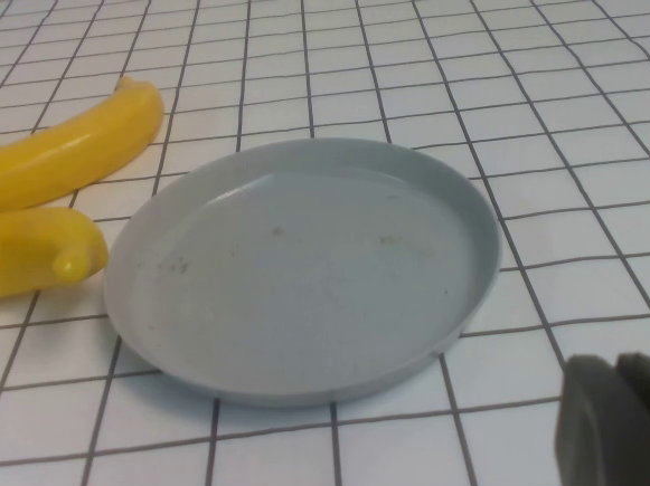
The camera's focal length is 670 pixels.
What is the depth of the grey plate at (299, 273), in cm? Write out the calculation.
True size ≈ 18.2 cm
Opposite edges: (108, 305), (499, 240)
Size in the image = √((499 - 108)² + (305 - 240)²) = 396 px
Depth = focal length · true size / size in the image = 670 · 18.2 / 396 = 30.8 cm
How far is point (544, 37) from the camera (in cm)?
50.9
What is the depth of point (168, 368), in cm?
27.6
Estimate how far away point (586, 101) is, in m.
0.436
